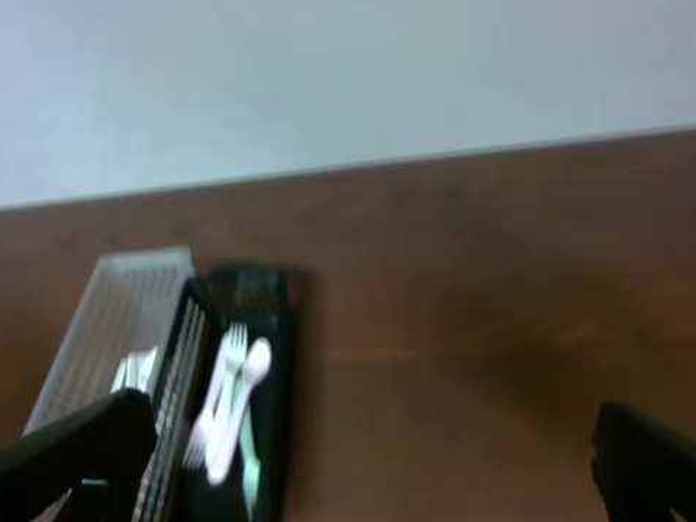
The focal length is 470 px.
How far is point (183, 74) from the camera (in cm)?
63.4
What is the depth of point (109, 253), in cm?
72.0
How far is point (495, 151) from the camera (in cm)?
74.3
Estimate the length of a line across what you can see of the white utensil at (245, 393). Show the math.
Real span ≈ 15.6 cm
Opposite edges: (210, 482), (266, 343)
Span in pixels = sqrt((266 - 210)^2 + (482 - 343)^2) = 150 px
